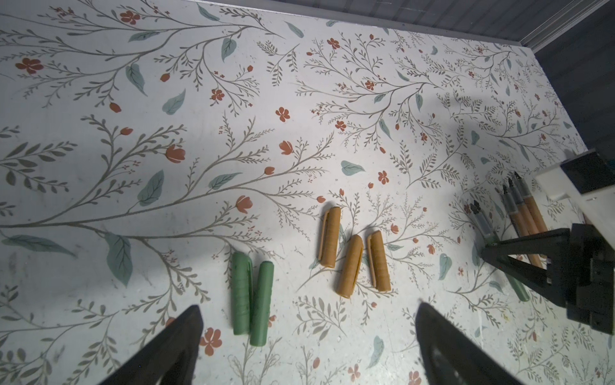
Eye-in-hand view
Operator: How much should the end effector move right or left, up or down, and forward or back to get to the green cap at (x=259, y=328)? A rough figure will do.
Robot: left: 37mm, down: 75mm, forward: 43mm
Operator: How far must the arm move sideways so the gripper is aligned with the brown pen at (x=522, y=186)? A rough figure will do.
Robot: right: 351mm
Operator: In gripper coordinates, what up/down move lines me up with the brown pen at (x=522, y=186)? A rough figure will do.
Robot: down: 62mm
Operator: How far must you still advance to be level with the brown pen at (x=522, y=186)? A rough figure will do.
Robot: 254mm
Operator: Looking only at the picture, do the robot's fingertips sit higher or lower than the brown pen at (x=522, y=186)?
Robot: lower
